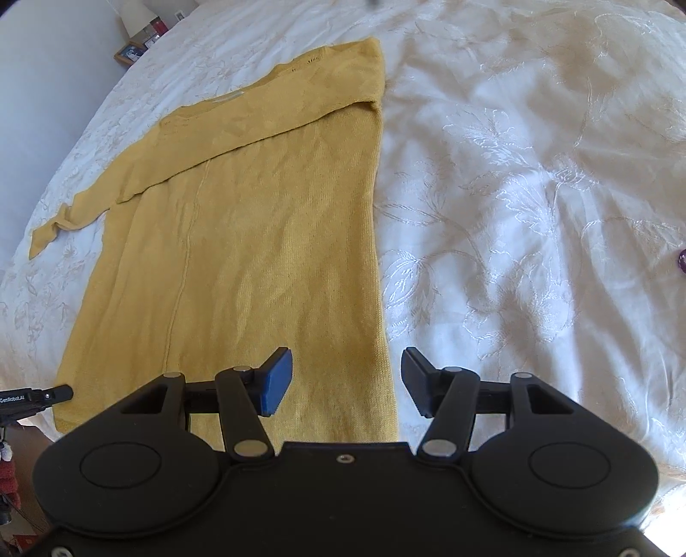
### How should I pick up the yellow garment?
Gently, without snagging or stretching it.

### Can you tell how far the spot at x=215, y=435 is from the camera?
167 mm

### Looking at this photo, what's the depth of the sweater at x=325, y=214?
226 mm

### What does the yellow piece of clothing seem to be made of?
Soft knitted fabric.

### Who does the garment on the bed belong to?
The photo can't tell me who owns it.

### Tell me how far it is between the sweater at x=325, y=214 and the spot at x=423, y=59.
217 mm

